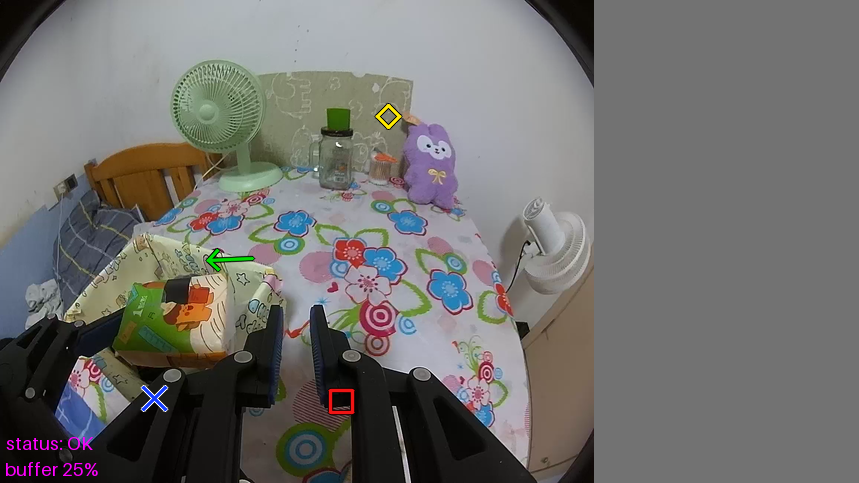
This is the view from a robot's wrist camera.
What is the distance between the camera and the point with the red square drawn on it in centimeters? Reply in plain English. It's 6.2 centimeters away.
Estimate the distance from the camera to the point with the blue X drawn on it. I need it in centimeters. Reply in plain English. The depth is 5.3 centimeters.
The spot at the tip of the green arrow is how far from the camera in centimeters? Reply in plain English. Approximately 21.4 centimeters.
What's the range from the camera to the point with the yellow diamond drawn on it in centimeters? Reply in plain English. 47.6 centimeters from the camera.
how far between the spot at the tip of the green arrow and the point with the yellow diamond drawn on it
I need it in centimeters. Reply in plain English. The distance is about 55.3 centimeters.
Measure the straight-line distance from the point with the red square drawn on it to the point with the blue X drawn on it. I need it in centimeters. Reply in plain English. Somewhere around 6.1 centimeters.
